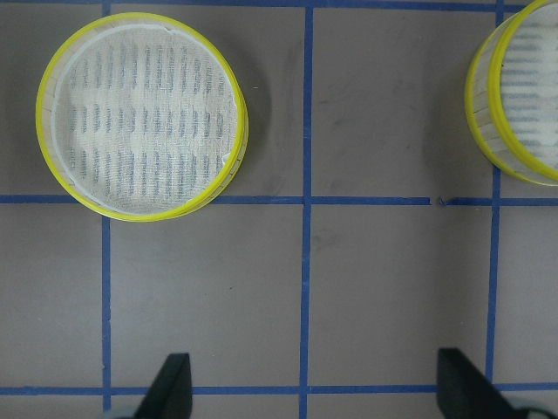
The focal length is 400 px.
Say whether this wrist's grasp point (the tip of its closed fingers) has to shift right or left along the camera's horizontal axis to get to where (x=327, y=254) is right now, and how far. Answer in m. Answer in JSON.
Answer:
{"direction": "right", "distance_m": 0.042}

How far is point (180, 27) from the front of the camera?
0.411 metres

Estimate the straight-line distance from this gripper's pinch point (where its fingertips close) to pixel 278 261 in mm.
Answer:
335

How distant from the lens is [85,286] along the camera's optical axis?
0.486 metres

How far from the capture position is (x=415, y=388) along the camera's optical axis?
0.508m

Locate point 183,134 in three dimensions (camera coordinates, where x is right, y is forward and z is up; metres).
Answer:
(-0.111, 0.445, 0.079)

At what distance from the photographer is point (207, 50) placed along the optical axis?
0.406 metres

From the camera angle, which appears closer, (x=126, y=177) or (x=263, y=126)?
(x=126, y=177)

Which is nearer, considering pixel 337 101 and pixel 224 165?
pixel 224 165

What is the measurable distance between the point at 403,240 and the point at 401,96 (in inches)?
6.94

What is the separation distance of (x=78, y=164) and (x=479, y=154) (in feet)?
1.539

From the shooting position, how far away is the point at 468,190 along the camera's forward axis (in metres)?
0.500

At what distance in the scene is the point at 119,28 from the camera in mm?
422

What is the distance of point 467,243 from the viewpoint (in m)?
0.503

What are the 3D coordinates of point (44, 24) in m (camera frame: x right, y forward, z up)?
(-0.278, 0.465, 0.212)

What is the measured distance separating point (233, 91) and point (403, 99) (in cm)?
21.3

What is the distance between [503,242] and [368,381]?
0.244 metres

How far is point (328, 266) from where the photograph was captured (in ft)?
1.629

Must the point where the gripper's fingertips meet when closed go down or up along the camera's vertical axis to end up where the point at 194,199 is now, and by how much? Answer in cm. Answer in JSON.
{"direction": "up", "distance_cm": 6.8}

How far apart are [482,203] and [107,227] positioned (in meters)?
0.460

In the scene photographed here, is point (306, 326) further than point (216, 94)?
Yes

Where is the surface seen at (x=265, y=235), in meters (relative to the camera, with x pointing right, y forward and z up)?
(-0.023, 0.492, -0.035)

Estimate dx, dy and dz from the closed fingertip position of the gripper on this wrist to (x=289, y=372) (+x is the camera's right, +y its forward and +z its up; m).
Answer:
(-0.005, 0.341, -0.146)

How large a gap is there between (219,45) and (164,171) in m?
0.164

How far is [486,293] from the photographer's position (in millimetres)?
506
